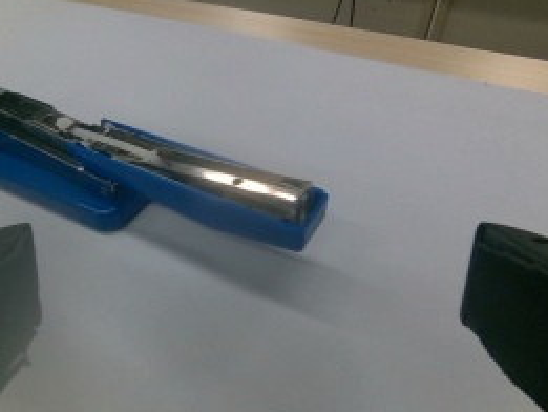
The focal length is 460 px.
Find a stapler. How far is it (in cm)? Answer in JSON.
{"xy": [93, 171], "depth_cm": 20.4}
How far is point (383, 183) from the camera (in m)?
0.22
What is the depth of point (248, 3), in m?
1.43
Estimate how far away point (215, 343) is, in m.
0.16
